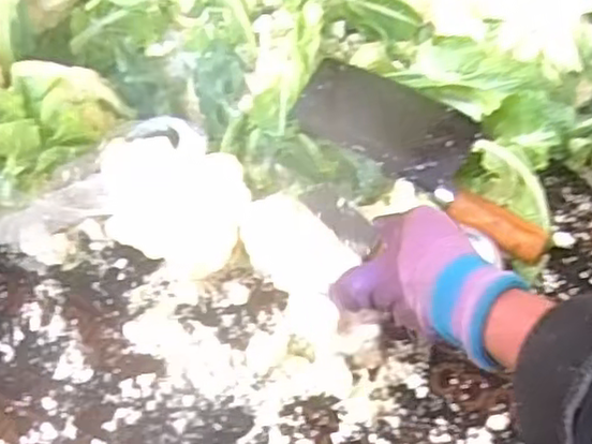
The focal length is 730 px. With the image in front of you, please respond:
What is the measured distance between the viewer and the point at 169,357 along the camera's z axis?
56.3cm

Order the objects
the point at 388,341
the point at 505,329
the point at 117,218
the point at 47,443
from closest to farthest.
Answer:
the point at 505,329 < the point at 47,443 < the point at 388,341 < the point at 117,218

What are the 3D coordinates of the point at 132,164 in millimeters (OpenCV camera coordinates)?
(-148, -52, 665)

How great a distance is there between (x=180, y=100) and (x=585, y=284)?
43.3 centimetres

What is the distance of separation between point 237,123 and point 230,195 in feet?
0.37

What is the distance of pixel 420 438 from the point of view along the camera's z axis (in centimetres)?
52.1

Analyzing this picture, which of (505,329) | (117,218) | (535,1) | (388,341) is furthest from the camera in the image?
(535,1)

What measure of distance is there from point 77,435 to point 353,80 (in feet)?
1.35

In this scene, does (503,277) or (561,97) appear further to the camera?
(561,97)

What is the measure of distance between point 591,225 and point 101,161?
452 millimetres

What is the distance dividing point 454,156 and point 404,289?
0.26 meters

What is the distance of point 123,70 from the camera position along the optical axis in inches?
29.18

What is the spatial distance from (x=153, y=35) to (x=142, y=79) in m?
0.09

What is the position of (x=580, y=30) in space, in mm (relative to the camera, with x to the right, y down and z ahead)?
(274, -185, 703)

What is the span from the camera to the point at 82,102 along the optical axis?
667 mm

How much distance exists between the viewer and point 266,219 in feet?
2.04

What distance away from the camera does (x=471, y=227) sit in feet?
2.04

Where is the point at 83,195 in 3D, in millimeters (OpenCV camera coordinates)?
(-171, -21, 591)

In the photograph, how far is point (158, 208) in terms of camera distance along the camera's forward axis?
64.1 centimetres

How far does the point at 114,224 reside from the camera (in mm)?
640

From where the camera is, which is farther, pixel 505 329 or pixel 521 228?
pixel 521 228

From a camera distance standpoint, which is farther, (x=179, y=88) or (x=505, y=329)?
(x=179, y=88)

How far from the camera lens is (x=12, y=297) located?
605 millimetres
